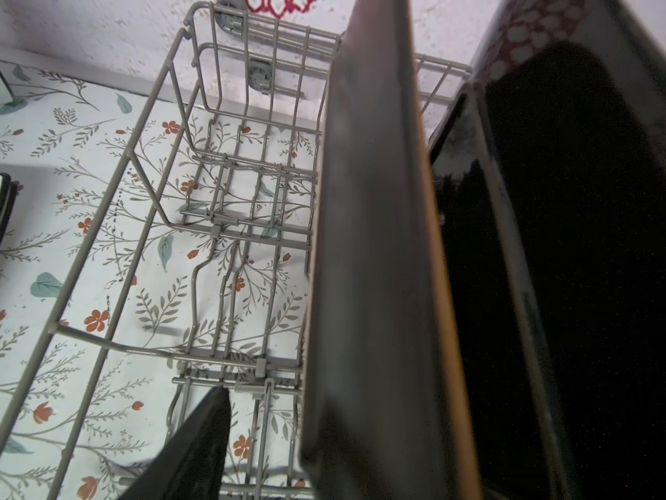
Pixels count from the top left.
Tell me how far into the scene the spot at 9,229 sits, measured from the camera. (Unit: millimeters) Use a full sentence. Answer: The depth of the spot at 9,229 is 206mm.
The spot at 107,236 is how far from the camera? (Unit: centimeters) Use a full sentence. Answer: The spot at 107,236 appears at a camera distance of 22.6cm.
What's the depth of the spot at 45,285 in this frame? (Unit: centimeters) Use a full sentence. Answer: From where the picture was taken, the spot at 45,285 is about 19.9cm away.
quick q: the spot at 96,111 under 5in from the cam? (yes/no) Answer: no
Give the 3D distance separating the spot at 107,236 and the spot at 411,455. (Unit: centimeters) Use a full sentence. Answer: The real-world distance between the spot at 107,236 and the spot at 411,455 is approximately 28.0cm.
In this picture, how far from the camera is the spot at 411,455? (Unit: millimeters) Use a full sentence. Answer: The distance between the lens and the spot at 411,455 is 43mm.
